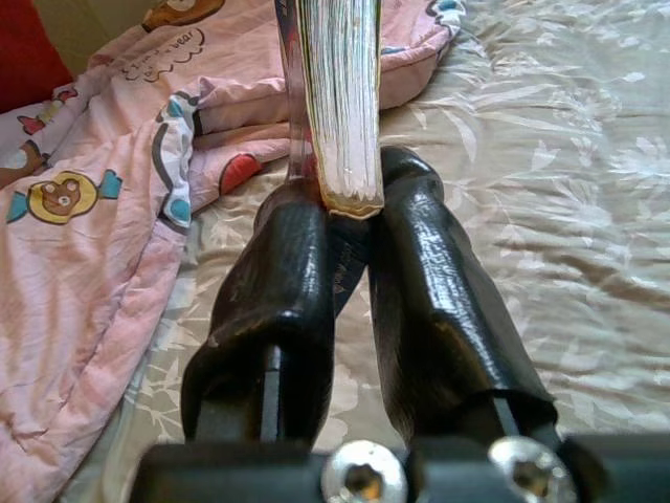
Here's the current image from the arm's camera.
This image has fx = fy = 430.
Is the point at <190, 137> at less than 700 mm from the camera?
A) No B) Yes
B)
Find the depth of the point at <174, 357>.
A) 427 mm B) 824 mm C) 1591 mm D) 3072 mm
A)
Tell me the distance from the viewpoint to the point at <647, 49>.
A) 1201 mm B) 830 mm C) 574 mm D) 1737 mm
C)
